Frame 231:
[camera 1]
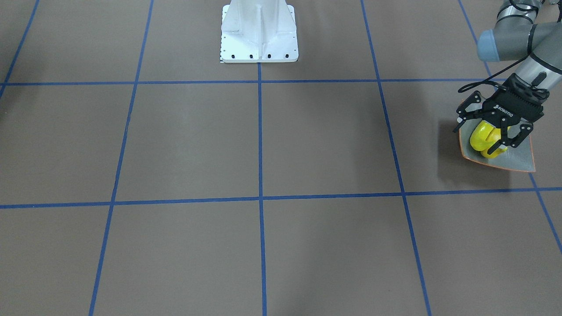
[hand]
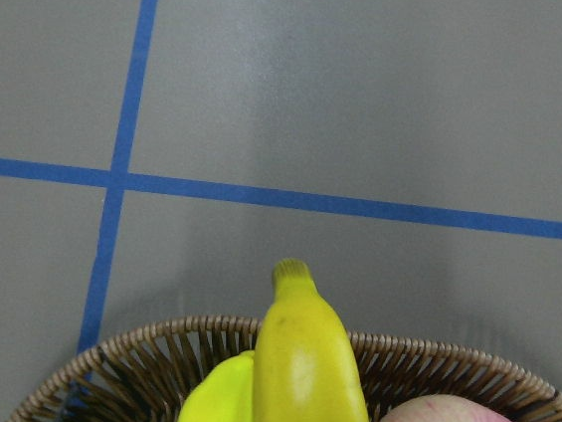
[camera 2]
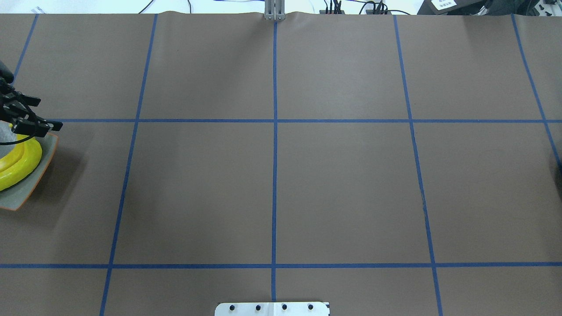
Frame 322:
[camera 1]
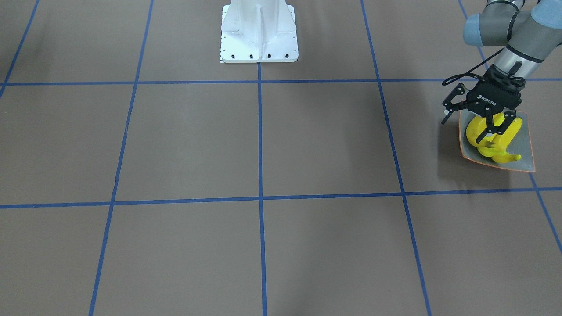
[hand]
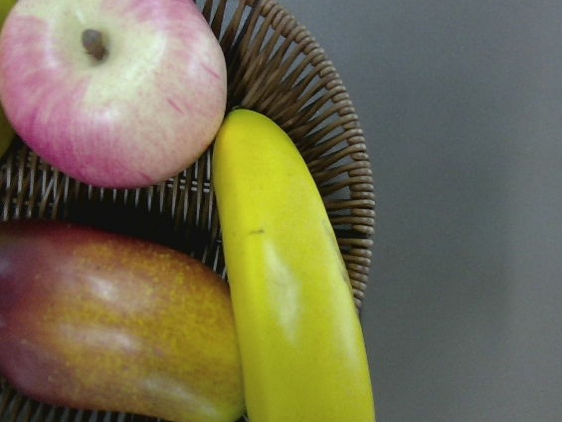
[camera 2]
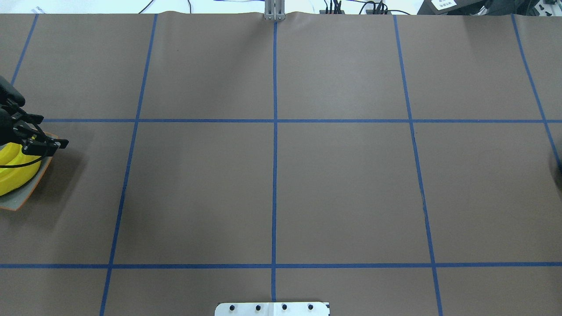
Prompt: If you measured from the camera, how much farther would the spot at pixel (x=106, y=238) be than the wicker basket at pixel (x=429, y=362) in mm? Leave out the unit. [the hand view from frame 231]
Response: 37

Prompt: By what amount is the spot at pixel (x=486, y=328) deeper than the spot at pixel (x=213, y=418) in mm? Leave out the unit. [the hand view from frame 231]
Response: 85

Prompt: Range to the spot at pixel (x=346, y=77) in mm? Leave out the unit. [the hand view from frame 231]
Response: 283

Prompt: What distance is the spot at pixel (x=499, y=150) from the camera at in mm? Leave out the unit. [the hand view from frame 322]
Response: 242

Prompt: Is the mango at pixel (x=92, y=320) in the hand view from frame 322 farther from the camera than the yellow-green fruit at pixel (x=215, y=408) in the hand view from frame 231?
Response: No.

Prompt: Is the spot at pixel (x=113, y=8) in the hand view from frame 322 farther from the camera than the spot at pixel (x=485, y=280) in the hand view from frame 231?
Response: No.

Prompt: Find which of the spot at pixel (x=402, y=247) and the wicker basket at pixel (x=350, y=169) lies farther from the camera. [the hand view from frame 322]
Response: spot at pixel (x=402, y=247)

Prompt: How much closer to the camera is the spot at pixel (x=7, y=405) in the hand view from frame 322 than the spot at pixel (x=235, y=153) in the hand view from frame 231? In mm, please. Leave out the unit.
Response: 73

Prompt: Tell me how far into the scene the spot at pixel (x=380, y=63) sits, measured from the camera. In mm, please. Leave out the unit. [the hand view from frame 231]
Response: 286

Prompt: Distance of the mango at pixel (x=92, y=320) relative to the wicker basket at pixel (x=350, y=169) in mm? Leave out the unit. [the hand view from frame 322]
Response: 114

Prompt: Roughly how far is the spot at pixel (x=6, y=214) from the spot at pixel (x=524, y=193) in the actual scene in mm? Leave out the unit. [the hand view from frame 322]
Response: 254

